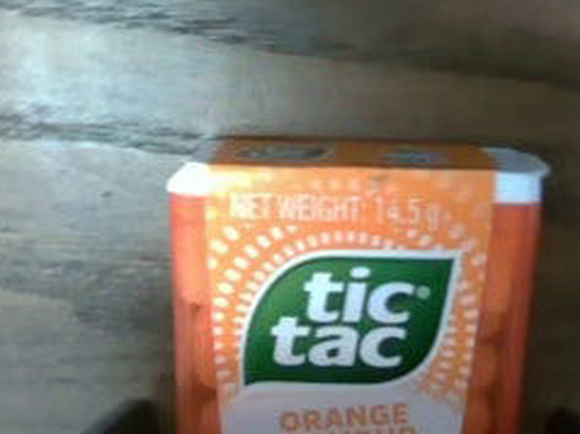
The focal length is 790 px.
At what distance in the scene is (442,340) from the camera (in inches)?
3.26

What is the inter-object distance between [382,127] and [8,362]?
57 mm

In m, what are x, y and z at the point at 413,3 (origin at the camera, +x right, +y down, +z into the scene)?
(0.015, -0.025, 0.091)

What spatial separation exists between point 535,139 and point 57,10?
0.196ft

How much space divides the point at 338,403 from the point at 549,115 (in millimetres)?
43

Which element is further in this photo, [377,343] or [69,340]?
[69,340]

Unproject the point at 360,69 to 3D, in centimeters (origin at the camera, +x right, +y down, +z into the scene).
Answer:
(0.9, -1.8, 9.4)

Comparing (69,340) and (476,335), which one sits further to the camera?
(69,340)

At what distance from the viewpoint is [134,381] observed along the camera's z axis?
105mm

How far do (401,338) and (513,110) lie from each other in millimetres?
32

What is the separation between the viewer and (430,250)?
0.080 metres

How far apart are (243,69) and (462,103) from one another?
27 millimetres

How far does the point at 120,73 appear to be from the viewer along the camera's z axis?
0.312ft

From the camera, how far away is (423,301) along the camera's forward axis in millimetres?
82

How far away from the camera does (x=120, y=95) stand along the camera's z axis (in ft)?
0.314

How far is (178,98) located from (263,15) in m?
0.014

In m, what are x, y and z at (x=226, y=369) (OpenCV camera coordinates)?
(-0.006, 0.016, 0.085)

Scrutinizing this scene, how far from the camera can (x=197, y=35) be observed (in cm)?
9.3

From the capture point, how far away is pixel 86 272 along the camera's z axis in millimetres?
102

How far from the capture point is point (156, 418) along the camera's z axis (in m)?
0.100
